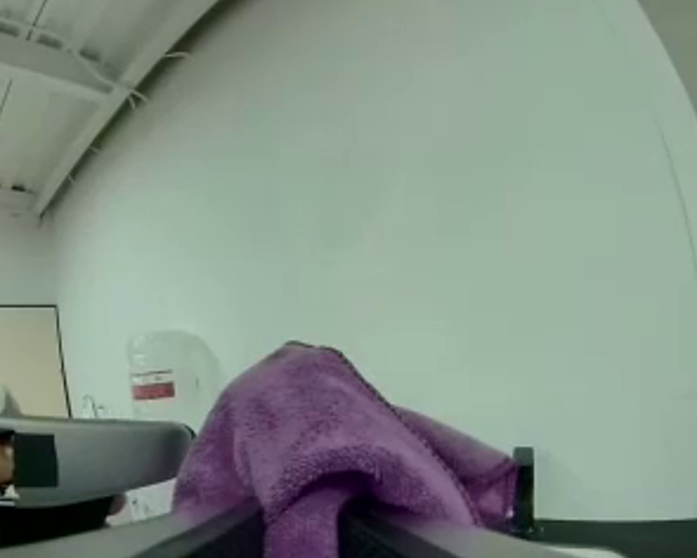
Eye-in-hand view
**Question:** Is it the cloth at pixel x=315, y=462 or the spot at x=168, y=114 that's farther from the camera?
**Answer:** the spot at x=168, y=114

**Question:** Is it the faucet at pixel x=525, y=483 or the spot at x=317, y=79 that's farther from the camera?
**Answer:** the spot at x=317, y=79

**Question:** Is it the spot at x=164, y=20 or the spot at x=270, y=119 that's farther from the camera?
**Answer:** the spot at x=164, y=20

**Question:** Is it the spot at x=353, y=325 or the spot at x=166, y=140 that's farther from the camera?
**Answer:** the spot at x=166, y=140

